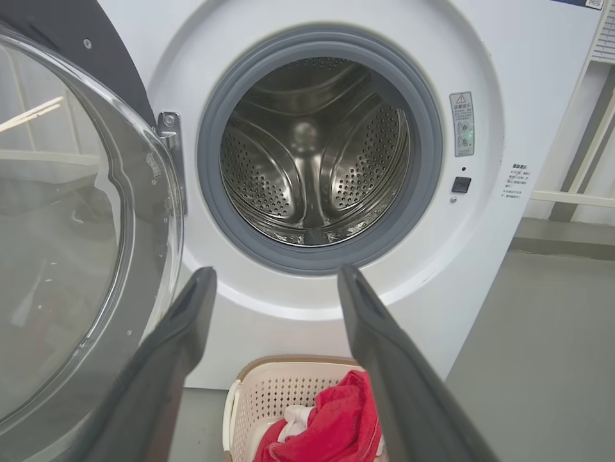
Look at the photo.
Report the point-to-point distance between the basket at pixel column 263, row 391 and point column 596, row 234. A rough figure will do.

1700 millimeters

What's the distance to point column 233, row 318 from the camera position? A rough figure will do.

549 millimeters

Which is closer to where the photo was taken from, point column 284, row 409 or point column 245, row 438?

point column 245, row 438

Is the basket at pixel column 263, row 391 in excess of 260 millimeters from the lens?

yes

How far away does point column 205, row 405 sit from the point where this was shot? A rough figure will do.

563 millimeters

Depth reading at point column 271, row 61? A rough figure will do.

389 millimeters

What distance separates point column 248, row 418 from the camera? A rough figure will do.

506 millimeters

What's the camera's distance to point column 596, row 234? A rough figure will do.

1492 millimeters

